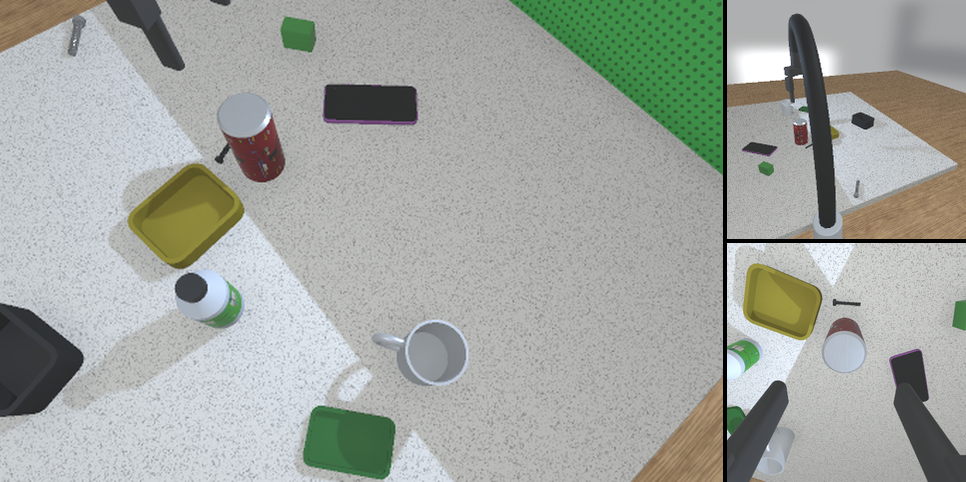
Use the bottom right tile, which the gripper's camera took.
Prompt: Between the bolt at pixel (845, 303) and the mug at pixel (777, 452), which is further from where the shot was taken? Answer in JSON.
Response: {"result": "mug"}

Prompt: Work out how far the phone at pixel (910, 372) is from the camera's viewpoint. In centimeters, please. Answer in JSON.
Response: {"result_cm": 36.5}

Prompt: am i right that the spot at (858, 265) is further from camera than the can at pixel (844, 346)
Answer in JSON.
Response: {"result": true}

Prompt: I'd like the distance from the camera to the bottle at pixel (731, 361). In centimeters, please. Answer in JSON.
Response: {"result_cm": 26.6}

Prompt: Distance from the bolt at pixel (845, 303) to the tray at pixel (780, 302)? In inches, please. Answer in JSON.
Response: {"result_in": 5.0}

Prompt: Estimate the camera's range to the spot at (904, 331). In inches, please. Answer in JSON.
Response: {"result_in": 13.1}

